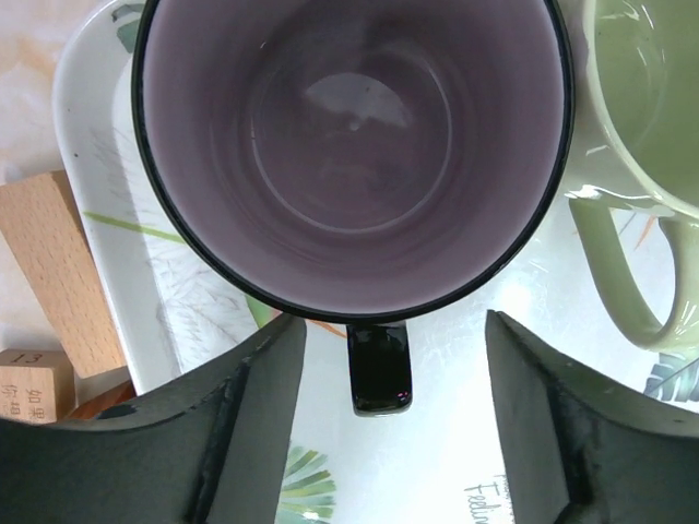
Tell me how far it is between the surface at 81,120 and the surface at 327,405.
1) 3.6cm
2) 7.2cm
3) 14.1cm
3) 14.1cm
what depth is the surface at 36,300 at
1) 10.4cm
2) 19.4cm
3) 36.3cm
2) 19.4cm
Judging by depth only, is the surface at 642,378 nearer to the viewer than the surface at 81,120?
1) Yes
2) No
2) No
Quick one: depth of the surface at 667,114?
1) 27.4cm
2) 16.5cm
2) 16.5cm
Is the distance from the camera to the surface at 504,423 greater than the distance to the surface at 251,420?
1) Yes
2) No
1) Yes
